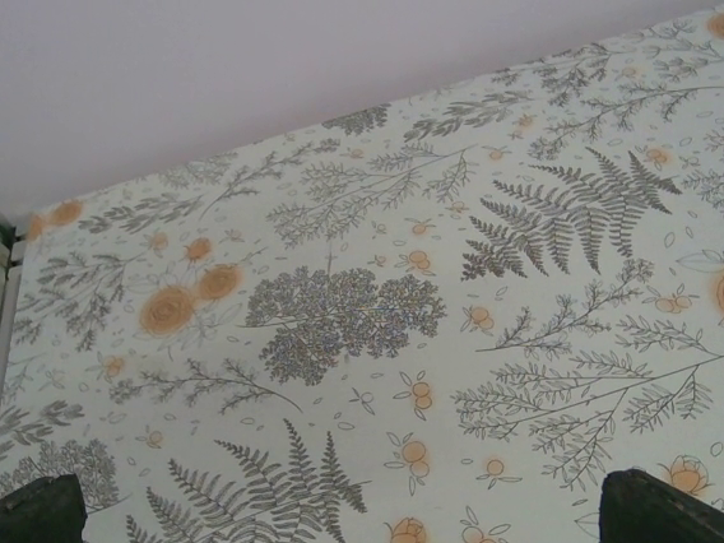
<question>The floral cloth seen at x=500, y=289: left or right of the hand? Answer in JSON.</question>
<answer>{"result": "right"}</answer>
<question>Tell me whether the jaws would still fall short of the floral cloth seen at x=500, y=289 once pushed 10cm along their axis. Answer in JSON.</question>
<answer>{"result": true}</answer>
